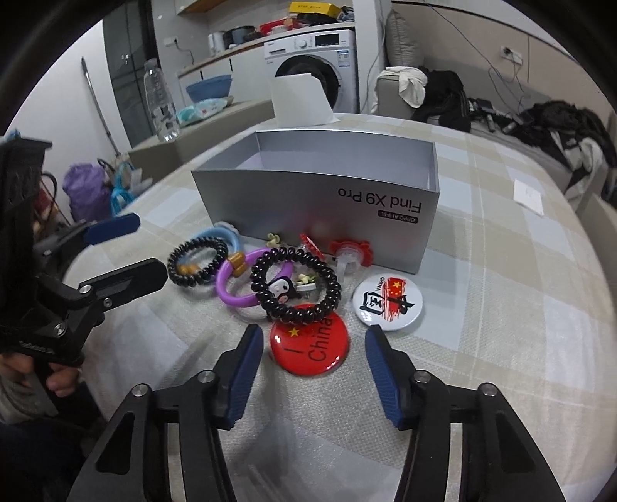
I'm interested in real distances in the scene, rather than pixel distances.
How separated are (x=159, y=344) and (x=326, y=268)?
0.412ft

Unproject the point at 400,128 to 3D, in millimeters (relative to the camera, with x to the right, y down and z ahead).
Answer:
(172, -284, 399)

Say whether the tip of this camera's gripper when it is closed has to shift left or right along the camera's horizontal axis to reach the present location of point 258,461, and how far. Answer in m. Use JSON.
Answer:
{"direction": "left", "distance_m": 0.029}

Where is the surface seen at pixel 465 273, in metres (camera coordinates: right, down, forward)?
(0.110, 0.004, 0.149)

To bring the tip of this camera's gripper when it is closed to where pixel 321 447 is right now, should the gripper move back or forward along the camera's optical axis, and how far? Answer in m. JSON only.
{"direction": "back", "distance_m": 0.040}

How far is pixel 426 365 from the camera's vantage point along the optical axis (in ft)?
0.36

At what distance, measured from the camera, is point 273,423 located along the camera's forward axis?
99 millimetres

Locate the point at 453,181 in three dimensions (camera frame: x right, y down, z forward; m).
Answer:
(0.168, -0.105, 0.240)

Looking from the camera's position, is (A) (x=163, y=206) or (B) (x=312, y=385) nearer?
(B) (x=312, y=385)

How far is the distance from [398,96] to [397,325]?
114.8 centimetres

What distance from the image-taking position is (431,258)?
0.531 feet

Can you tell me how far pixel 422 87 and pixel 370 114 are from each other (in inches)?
14.52

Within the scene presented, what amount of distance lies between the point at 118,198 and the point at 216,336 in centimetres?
35.0

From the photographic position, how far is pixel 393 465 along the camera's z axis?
7.8 cm

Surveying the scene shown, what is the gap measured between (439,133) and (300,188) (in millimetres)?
423

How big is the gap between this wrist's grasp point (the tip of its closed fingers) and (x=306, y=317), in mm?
13

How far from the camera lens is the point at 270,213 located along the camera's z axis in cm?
16.6

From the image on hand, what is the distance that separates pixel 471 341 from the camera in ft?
0.38

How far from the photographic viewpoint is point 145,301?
15.7 centimetres

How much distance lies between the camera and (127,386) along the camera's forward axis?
0.11 m

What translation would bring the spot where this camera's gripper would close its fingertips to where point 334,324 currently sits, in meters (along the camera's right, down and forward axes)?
(0.010, -0.005, 0.000)

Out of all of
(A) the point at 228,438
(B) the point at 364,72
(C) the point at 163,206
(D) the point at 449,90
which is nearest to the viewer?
(A) the point at 228,438

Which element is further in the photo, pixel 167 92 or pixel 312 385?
pixel 167 92

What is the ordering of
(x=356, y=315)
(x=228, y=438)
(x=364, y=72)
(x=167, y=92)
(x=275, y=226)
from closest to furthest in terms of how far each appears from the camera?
(x=228, y=438)
(x=356, y=315)
(x=275, y=226)
(x=167, y=92)
(x=364, y=72)

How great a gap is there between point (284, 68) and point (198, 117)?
3.425ft

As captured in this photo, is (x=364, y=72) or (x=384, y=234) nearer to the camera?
(x=384, y=234)

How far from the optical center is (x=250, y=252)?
169 millimetres
